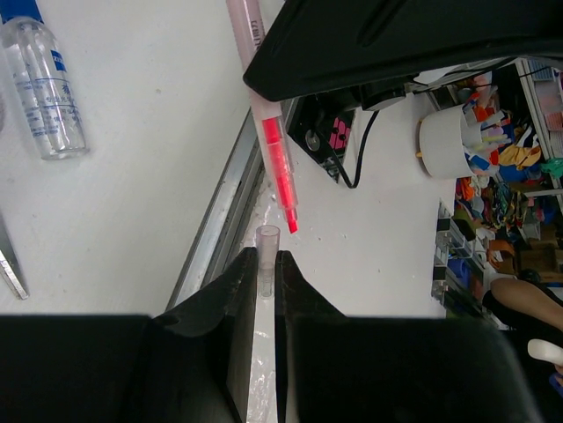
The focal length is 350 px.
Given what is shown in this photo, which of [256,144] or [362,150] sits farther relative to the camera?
[362,150]

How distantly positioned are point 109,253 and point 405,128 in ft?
2.049

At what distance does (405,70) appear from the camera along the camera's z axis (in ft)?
0.310

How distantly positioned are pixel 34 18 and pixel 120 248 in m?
0.166

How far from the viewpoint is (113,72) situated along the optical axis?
0.282 meters

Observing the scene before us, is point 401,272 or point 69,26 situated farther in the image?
point 401,272

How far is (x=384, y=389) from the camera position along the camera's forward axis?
3.0cm

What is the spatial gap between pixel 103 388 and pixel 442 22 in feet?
0.338

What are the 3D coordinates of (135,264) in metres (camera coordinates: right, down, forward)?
(-0.117, 0.039, 0.281)

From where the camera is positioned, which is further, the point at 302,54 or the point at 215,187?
the point at 215,187

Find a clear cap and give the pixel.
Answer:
(266, 243)

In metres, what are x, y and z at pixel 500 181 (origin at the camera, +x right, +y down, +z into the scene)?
(2.003, -0.313, 3.058)

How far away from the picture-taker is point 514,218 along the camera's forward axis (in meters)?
3.300

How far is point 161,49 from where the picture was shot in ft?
1.036

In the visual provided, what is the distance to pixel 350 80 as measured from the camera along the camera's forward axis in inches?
3.88

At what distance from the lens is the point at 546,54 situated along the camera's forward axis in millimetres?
82

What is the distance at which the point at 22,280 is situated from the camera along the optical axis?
225 millimetres

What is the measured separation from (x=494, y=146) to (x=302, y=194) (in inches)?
18.46
